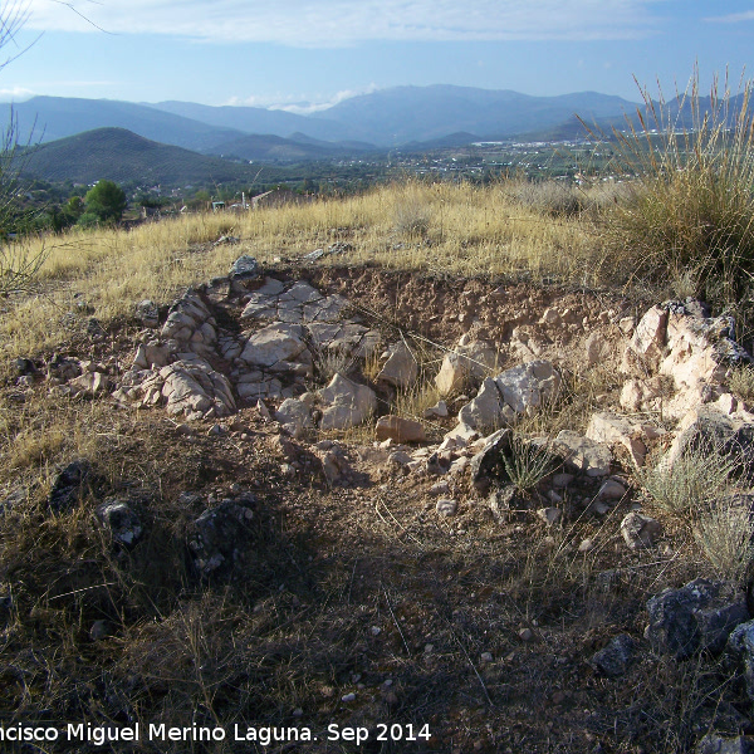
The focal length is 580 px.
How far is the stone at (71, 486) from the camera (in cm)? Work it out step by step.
Endpoints: (83, 458), (55, 513)
Physical size: about 32.2 cm
Apparent size = sqrt((83 - 55)^2 + (513 - 458)^2) = 62 px
Depth = focal length * physical size / apparent size = 580 * 32.2 / 62 = 301.2 cm
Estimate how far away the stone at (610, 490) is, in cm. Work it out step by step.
Endpoints: (598, 490), (626, 490)
Physical size: about 16.1 cm
Apparent size = 626 - 598 = 28 px
Depth = focal length * physical size / apparent size = 580 * 16.1 / 28 = 333.5 cm
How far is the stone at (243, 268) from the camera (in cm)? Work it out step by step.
Endpoints: (229, 269), (260, 269)
Physical size: about 32.0 cm
Apparent size = 260 - 229 = 31 px
Depth = focal length * physical size / apparent size = 580 * 32.0 / 31 = 598.7 cm
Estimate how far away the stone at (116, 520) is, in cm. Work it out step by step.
Endpoints: (105, 503), (134, 543)
Physical size: about 24.9 cm
Apparent size = sqrt((134 - 105)^2 + (543 - 503)^2) = 49 px
Depth = focal length * physical size / apparent size = 580 * 24.9 / 49 = 294.7 cm
